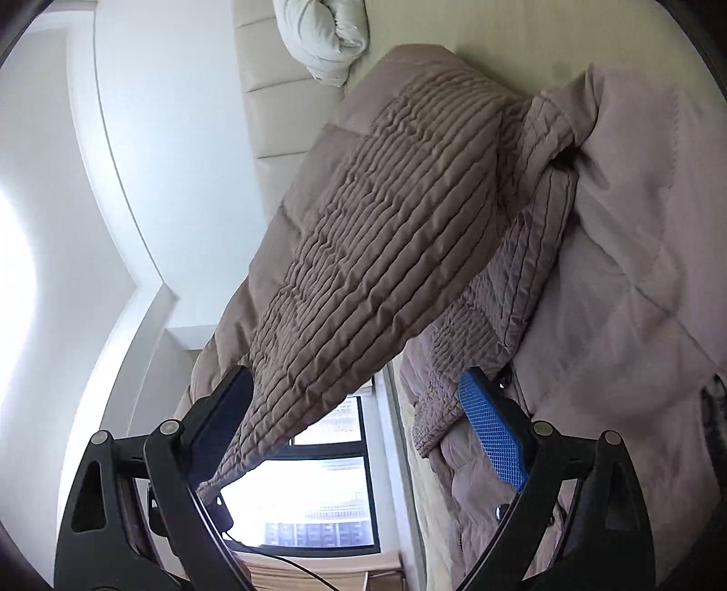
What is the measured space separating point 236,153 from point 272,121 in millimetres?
425

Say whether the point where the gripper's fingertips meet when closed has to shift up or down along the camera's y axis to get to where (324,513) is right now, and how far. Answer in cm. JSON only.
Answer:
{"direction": "down", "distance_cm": 209.8}

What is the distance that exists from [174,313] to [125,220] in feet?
3.715

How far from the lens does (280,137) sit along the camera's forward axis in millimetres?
1515

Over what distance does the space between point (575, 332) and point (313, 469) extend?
305.5 cm

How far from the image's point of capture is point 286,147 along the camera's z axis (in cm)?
155.2

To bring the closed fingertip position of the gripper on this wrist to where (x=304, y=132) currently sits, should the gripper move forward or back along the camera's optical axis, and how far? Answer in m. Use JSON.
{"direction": "forward", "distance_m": 1.356}

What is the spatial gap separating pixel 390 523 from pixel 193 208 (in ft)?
10.491

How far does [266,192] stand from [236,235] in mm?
563

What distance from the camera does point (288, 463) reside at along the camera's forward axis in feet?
8.509

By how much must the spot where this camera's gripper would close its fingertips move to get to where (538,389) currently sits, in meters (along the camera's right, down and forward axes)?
(0.140, 0.035, 0.050)

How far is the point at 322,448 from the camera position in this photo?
8.922 ft

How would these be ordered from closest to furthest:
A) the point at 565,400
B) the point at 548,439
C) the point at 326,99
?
1. the point at 548,439
2. the point at 565,400
3. the point at 326,99

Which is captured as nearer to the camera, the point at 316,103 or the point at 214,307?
the point at 316,103

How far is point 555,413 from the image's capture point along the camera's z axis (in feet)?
0.504

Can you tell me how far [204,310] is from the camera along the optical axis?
259.9 cm

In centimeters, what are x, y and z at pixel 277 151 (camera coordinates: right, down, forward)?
(-51.2, -93.2, 157.9)

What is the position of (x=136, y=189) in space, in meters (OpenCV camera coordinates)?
(-1.904, -0.932, 1.732)

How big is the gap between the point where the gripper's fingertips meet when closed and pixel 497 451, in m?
0.072

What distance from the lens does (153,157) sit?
1596 mm

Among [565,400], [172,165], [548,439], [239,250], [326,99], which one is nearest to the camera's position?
[548,439]

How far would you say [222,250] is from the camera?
7.367 feet

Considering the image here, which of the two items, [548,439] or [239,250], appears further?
[239,250]

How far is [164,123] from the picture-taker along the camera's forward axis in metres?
1.435

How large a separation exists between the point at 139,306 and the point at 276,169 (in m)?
2.074

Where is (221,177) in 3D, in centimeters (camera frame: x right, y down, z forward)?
(-102.0, -90.8, 181.0)

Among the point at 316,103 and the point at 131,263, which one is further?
the point at 131,263
